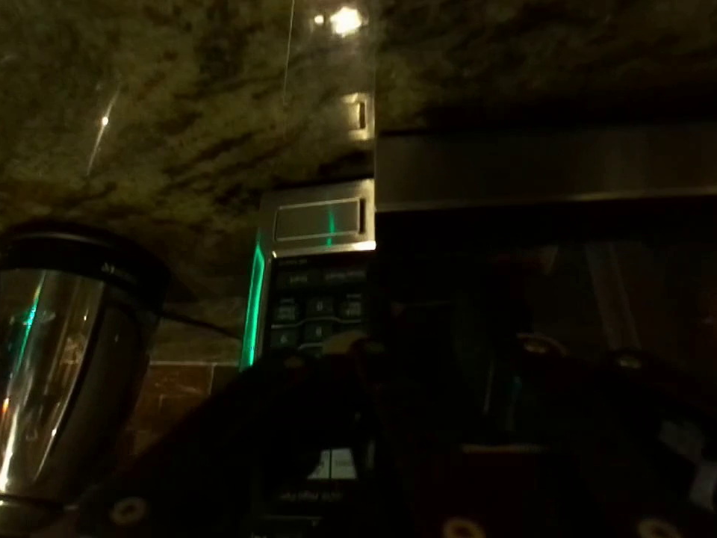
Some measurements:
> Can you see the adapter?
No
